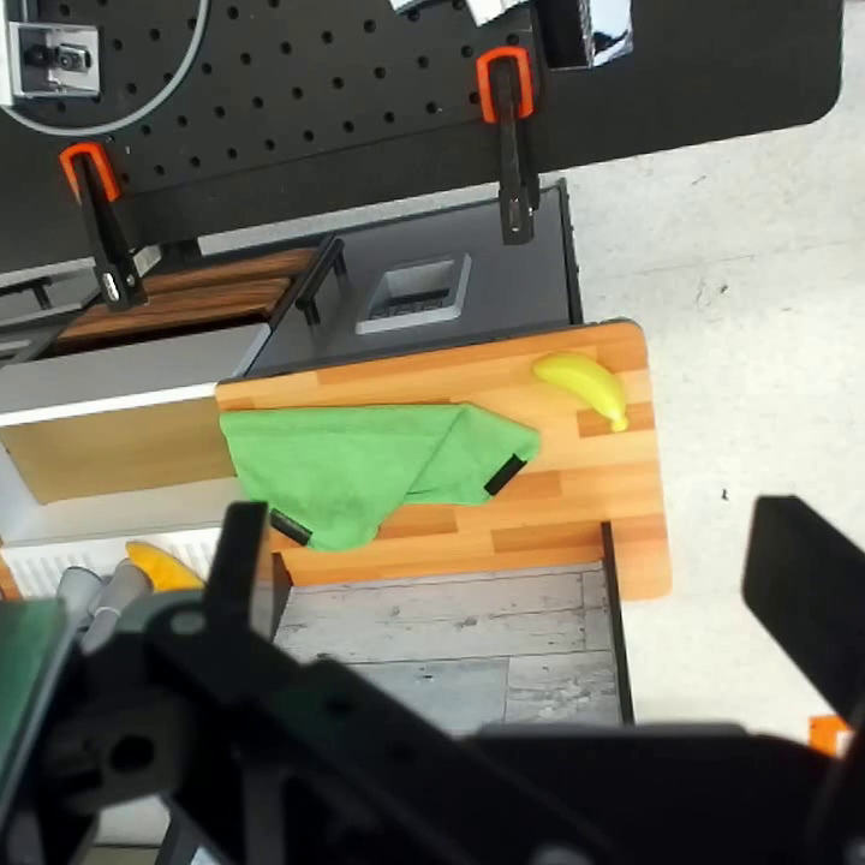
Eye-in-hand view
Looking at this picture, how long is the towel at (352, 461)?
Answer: Best guess, 10.4 inches.
